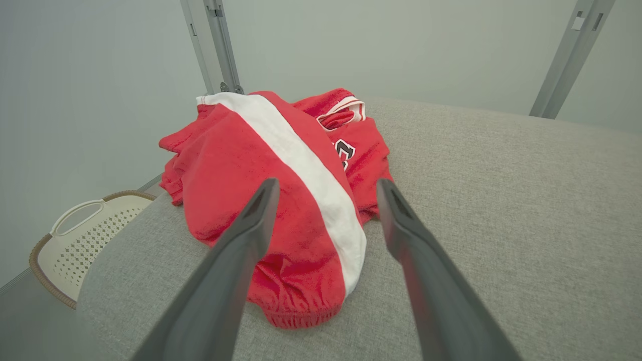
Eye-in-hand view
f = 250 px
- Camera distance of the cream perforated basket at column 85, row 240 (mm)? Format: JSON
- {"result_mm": 510}
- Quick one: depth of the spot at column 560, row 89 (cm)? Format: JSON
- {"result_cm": 57.7}
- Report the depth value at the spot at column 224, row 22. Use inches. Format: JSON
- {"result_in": 31.7}
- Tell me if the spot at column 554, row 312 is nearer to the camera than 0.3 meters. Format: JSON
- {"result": true}
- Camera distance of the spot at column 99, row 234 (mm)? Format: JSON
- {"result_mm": 531}
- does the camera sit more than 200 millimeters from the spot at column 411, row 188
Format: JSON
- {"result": true}
